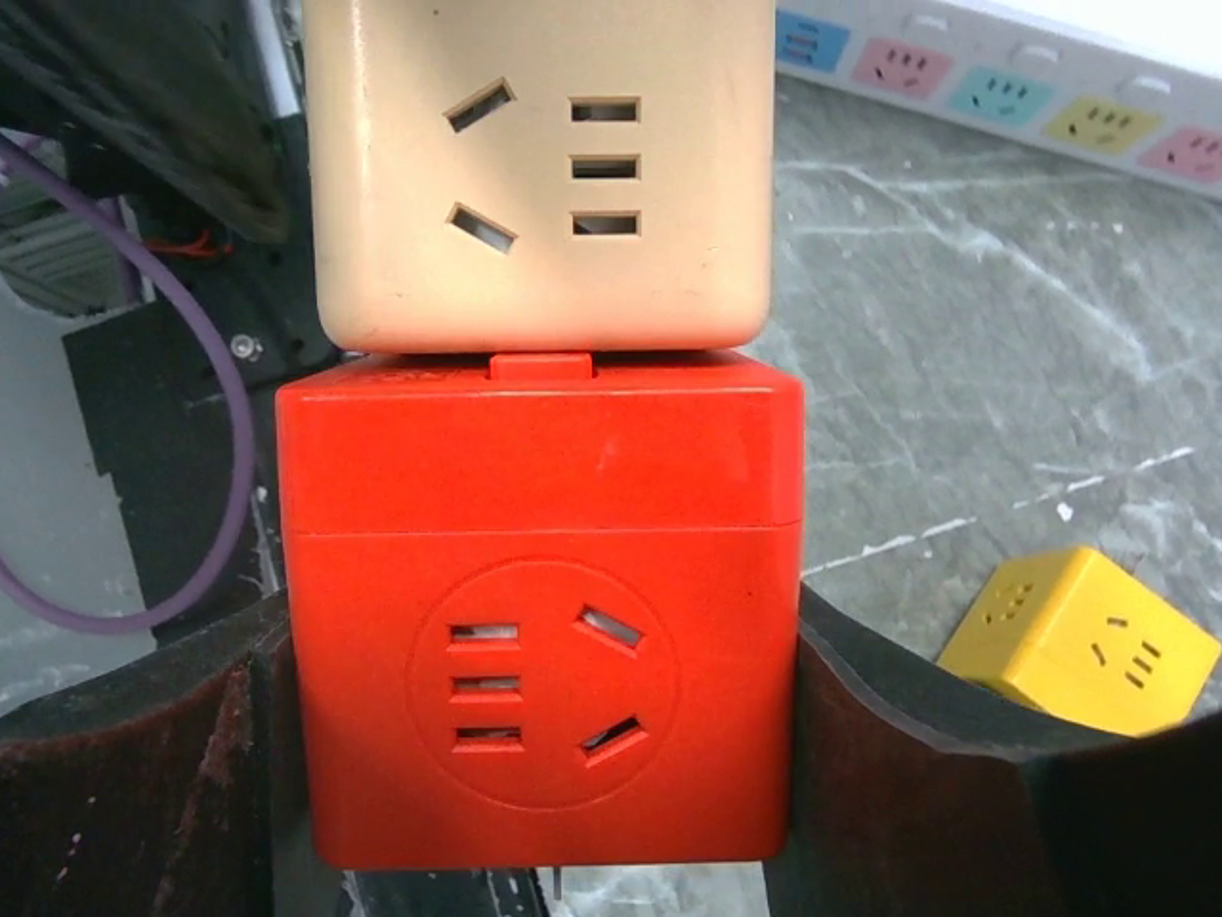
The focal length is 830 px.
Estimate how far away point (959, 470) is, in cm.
35.0
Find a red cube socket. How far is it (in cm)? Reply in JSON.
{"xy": [541, 652], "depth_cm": 9.4}
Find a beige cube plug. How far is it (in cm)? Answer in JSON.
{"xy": [541, 170], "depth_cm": 9.6}
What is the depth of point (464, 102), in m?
0.095
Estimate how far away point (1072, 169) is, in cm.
36.4
